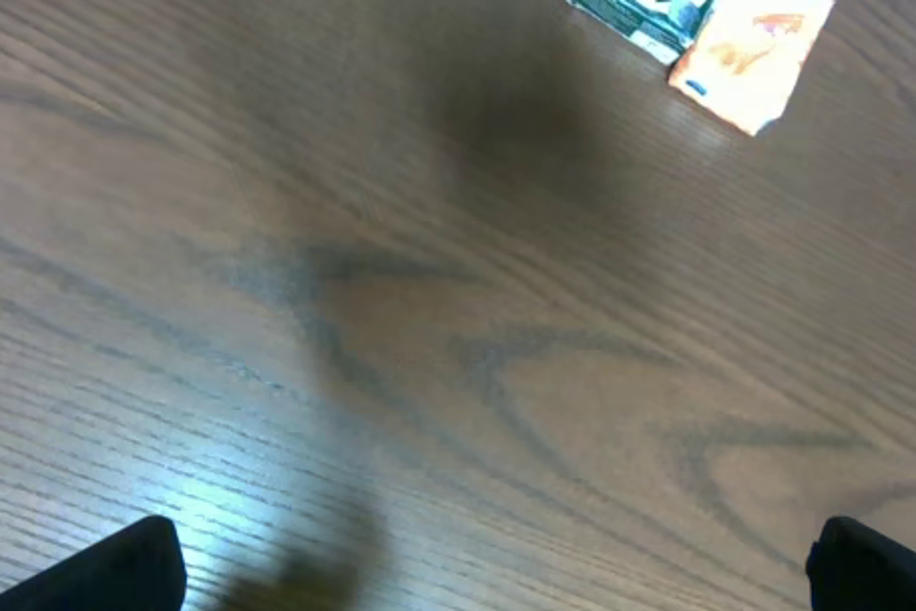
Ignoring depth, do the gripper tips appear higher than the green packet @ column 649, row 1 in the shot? No.
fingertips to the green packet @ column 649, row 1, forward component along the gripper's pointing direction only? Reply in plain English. I'd say 25.6 centimetres.
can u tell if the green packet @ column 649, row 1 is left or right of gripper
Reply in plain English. My answer: right.
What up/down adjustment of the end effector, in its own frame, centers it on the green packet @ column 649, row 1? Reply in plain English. I'd say 7.6 centimetres up.
